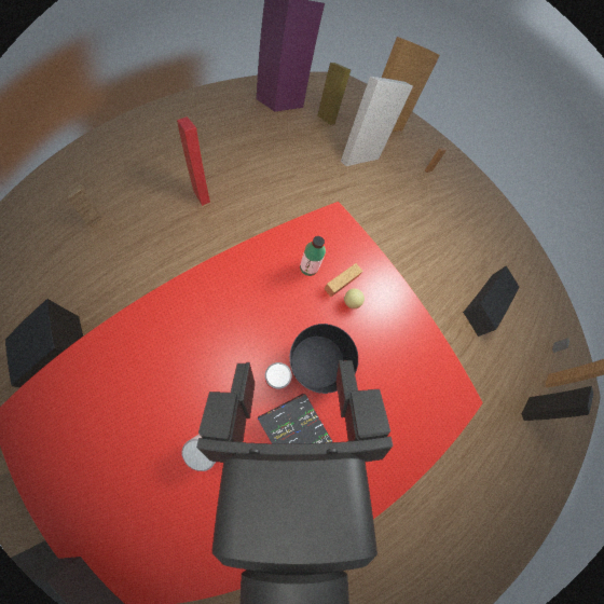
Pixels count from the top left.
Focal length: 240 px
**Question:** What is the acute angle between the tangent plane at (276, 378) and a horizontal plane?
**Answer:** Approx. 0 degrees.

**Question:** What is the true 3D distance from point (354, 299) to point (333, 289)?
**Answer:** Approx. 2.4 in.

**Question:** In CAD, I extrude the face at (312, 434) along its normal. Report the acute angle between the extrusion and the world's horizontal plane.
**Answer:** Approx. 90 degrees.

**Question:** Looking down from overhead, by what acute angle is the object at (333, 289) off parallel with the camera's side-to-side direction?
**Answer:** Approx. 39 degrees.

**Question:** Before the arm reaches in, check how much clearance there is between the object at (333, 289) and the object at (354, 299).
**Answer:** Approx. 0.7 in.

